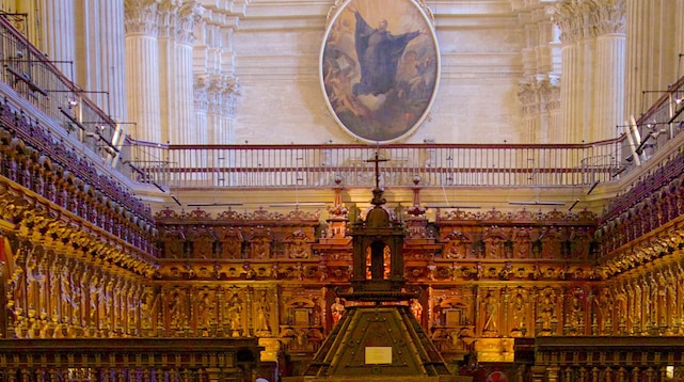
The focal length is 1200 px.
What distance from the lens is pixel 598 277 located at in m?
23.2

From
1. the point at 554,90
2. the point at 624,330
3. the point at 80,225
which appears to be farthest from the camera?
the point at 554,90

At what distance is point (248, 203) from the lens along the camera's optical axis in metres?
26.8

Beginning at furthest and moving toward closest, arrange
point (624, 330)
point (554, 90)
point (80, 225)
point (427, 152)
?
point (554, 90) > point (427, 152) > point (624, 330) > point (80, 225)

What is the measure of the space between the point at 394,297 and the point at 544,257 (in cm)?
1365

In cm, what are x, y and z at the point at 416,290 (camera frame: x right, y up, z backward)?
(141, -189, -2253)

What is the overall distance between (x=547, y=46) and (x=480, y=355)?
21.5m

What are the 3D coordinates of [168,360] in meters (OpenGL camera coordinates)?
(-1.06, -1.03, -7.30)

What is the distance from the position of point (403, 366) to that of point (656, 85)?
1623cm

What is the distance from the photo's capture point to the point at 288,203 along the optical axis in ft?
86.6

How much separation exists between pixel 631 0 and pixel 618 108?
288 inches

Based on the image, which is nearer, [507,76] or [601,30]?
[601,30]

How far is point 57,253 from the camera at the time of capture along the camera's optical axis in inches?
678

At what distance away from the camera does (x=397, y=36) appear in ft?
144

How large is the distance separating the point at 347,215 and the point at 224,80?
21.6 m

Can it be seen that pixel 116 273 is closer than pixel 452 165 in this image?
Yes

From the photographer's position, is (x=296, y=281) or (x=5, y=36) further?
(x=296, y=281)

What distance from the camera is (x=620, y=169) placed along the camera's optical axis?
999 inches

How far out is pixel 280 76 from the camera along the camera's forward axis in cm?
4536

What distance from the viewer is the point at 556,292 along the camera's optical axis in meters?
23.3

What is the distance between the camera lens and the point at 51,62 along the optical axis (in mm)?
21952

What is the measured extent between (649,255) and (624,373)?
39.2 ft

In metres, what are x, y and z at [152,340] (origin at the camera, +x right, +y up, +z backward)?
(-1.15, -0.91, -7.24)
